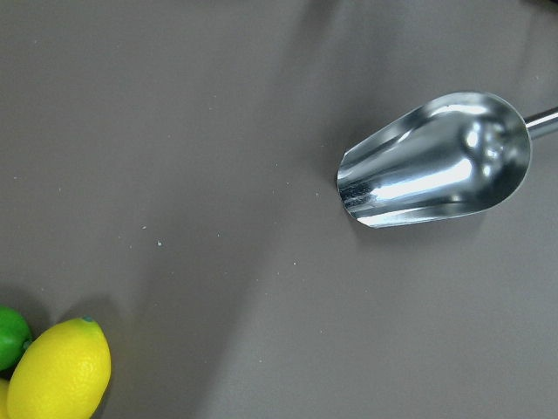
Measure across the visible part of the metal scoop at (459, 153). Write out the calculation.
Actual size: about 17.6 cm
Opposite edges: (337, 181), (540, 136)
Size in pixels = sqrt((540 - 337)^2 + (181 - 136)^2) = 208 px
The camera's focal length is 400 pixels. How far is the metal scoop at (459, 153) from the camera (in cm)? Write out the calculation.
Depth = focal length * actual size / size in pixels = 400 * 17.6 / 208 = 33.8 cm
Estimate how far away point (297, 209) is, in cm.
35.0
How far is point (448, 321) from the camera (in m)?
0.34
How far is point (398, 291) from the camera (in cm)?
34.3
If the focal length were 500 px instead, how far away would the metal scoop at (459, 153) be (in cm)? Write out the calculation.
Depth = focal length * actual size / size in pixels = 500 * 17.6 / 208 = 42.3 cm
